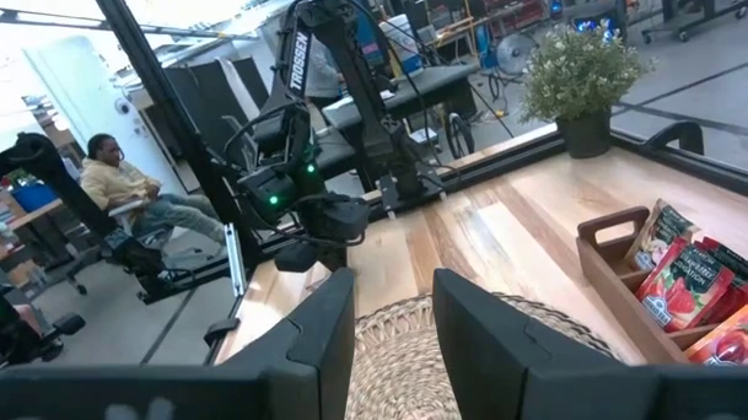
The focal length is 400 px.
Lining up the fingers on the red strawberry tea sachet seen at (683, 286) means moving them 24.9 centimeters to the right and 10.9 centimeters down.
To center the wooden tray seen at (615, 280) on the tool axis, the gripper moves 22.8 centimeters to the right and 13.1 centimeters down.
